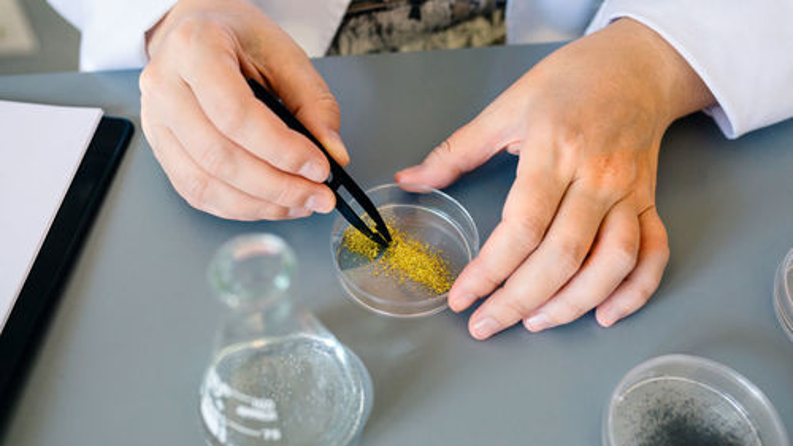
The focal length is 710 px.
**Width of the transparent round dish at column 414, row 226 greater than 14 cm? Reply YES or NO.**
NO

